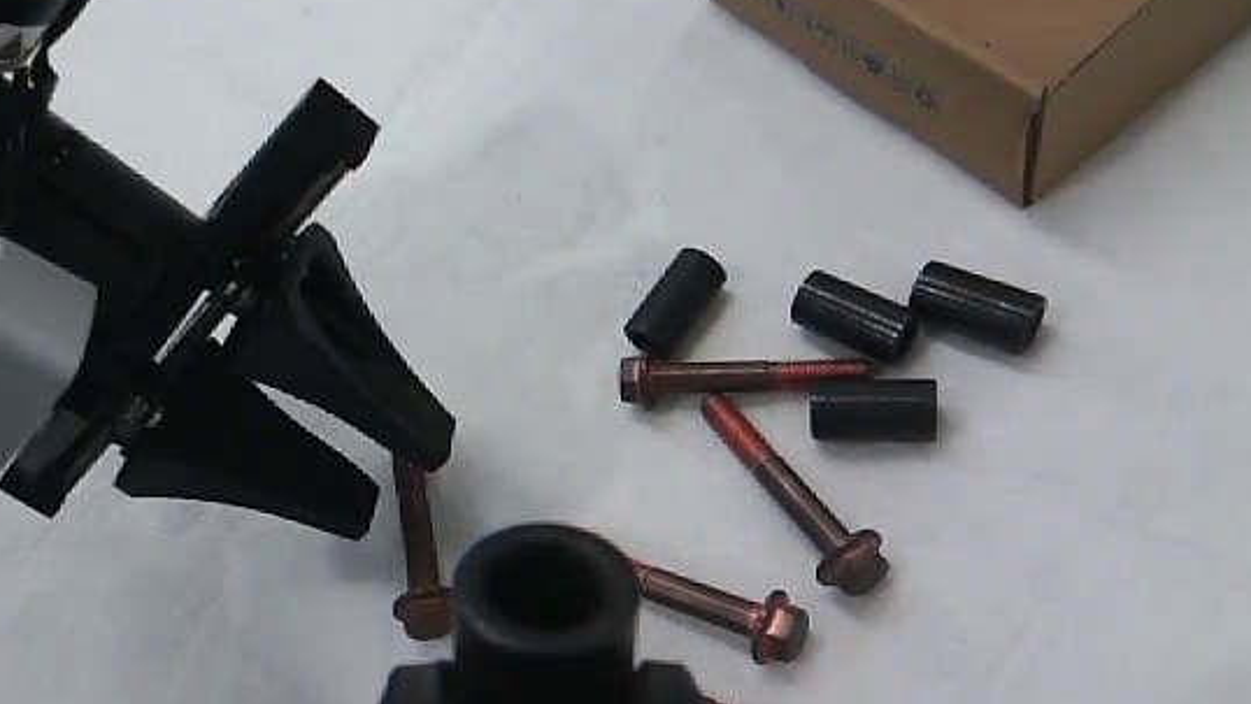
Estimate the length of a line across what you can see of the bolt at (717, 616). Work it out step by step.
Actual size ~ 4.1 cm
Opposite edges: (660, 605), (806, 634)
Size in pixels = sqrt((806 - 660)**2 + (634 - 605)**2) = 149 px
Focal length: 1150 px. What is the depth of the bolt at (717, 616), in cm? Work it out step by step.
Distance from the camera = focal length * actual size / size in pixels = 1150 * 4.1 / 149 = 31.6 cm
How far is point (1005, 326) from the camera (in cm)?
32.5
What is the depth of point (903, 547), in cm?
31.9
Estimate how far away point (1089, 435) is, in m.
0.318
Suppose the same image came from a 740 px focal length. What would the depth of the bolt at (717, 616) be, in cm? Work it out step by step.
Distance from the camera = focal length * actual size / size in pixels = 740 * 4.1 / 149 = 20.4 cm
